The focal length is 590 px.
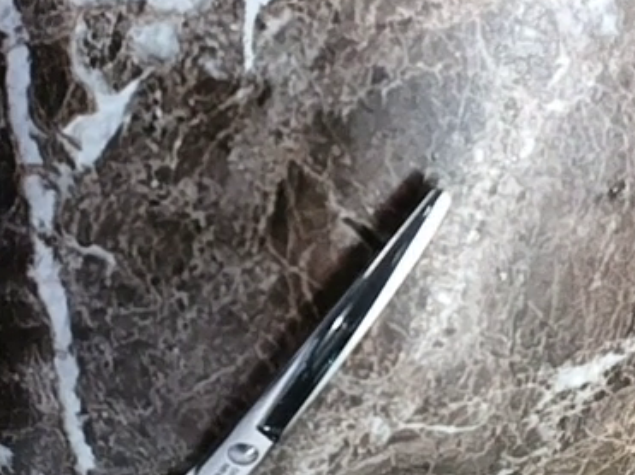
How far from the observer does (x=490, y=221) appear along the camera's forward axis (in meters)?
0.12

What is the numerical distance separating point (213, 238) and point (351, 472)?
71 millimetres

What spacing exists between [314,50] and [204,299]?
0.06 metres

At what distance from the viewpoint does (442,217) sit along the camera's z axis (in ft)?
0.38

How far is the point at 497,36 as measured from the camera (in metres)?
0.10

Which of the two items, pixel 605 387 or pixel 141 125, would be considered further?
pixel 605 387

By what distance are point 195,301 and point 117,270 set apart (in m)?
0.02

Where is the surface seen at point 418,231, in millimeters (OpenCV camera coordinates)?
(20, -1, 115)

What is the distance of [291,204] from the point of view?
0.369 ft

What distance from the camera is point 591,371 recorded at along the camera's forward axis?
13.2cm

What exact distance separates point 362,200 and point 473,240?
0.03m

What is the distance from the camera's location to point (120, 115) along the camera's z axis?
0.10 metres

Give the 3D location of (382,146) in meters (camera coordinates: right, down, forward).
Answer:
(0.012, -0.017, 0.109)

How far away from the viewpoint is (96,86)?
102 mm

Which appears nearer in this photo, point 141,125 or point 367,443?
point 141,125

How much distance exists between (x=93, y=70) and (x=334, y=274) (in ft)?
0.20

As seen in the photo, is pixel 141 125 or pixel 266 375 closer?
pixel 141 125

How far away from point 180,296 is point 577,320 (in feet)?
0.29

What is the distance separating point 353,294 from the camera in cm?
11.9

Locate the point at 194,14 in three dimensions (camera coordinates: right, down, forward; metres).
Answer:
(-0.021, -0.040, 0.098)

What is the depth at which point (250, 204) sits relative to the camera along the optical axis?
112 mm
